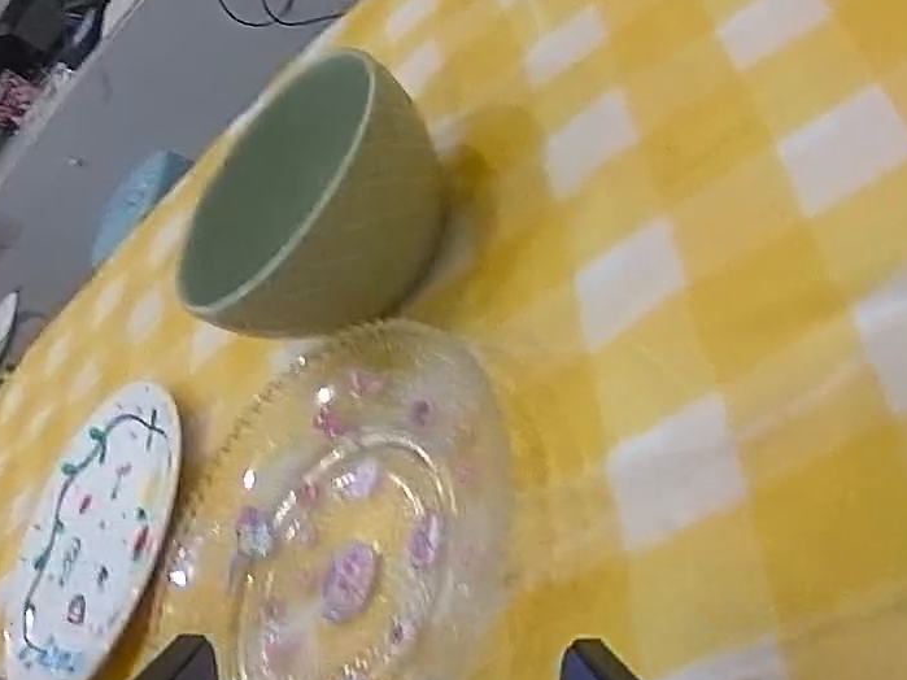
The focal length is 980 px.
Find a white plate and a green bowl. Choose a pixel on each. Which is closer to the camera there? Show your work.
White plate: at (90, 546), depth ≈ 40.1 cm
Green bowl: at (313, 230), depth ≈ 25.6 cm
Compare the depths: 25.6 < 40.1
Answer: green bowl
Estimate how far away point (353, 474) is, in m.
0.284
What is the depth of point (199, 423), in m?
0.379
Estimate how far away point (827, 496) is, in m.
0.168
